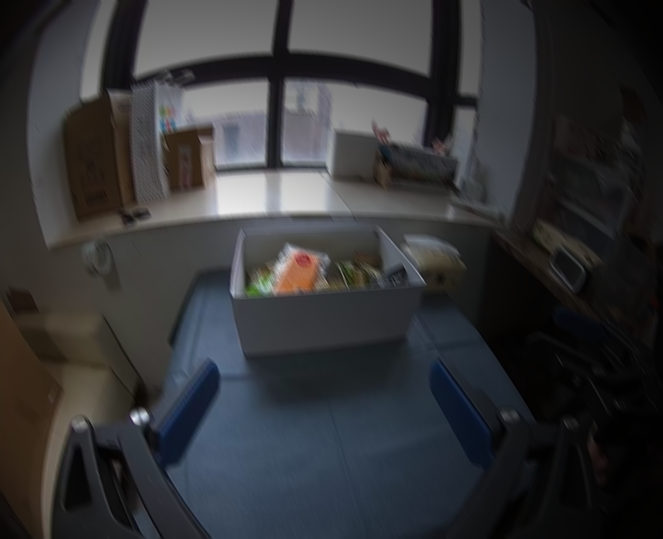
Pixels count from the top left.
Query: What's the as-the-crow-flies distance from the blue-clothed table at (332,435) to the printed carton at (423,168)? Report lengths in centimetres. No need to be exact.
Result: 90 cm.
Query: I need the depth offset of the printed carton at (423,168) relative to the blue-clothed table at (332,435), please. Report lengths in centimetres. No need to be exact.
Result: 53 cm.
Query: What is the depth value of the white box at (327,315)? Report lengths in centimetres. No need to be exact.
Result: 37 cm.
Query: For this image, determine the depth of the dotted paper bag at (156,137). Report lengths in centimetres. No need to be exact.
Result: 54 cm.
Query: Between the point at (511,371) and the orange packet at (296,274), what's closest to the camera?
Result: The orange packet at (296,274).
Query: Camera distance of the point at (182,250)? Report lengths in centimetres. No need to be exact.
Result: 53 cm.
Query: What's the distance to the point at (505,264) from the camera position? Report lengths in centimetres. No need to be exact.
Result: 76 cm.
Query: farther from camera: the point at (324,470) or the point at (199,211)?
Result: The point at (199,211).
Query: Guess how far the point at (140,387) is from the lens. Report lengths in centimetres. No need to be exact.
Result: 79 cm.
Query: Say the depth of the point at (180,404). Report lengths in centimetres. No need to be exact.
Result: 7 cm.
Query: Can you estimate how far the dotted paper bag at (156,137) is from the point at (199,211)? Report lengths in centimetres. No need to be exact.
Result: 34 cm.
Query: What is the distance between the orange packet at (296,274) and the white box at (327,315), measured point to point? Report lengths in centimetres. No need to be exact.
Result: 10 cm.
